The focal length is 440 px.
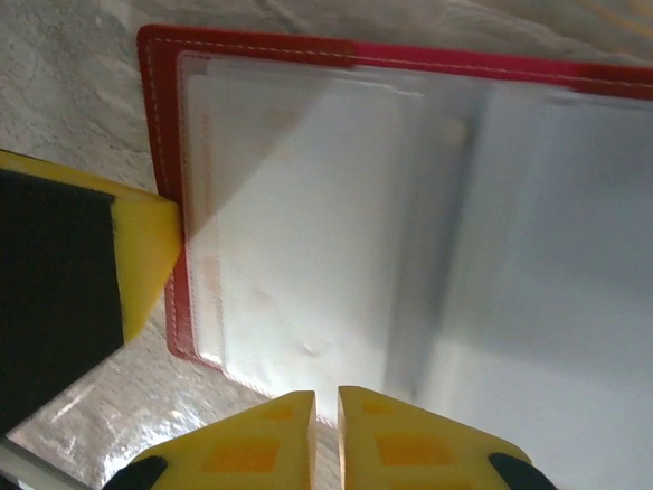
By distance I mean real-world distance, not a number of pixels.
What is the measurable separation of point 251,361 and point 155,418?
0.072 meters

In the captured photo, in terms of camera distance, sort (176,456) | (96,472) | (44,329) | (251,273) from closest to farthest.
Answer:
(176,456) < (44,329) < (251,273) < (96,472)

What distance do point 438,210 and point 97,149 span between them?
0.107m

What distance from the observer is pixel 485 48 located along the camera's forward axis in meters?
0.086

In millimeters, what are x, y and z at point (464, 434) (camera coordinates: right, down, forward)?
(22, 30, 69)

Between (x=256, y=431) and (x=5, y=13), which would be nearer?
(x=256, y=431)

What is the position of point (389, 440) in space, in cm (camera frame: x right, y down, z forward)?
(1.0, 3.1, 7.0)

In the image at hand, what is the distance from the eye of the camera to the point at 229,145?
0.367 feet

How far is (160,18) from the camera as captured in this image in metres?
0.110

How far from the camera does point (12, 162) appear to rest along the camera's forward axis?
0.287ft

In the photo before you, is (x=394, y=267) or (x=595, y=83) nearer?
(x=595, y=83)

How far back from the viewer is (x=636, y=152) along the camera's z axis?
0.080 metres

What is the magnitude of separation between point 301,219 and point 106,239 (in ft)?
0.147

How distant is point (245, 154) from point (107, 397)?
140 mm

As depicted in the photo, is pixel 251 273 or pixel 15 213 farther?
pixel 251 273

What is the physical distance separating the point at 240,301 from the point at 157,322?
0.045 meters

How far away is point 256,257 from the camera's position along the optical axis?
0.121 meters

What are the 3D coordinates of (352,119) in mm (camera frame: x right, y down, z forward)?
(6, -28, 97)

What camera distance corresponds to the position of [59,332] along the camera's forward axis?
0.287ft

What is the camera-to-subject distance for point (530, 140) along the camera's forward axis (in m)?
0.085

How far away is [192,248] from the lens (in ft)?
0.427

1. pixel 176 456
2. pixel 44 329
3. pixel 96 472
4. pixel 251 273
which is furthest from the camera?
pixel 96 472

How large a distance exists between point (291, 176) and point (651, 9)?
0.076 meters
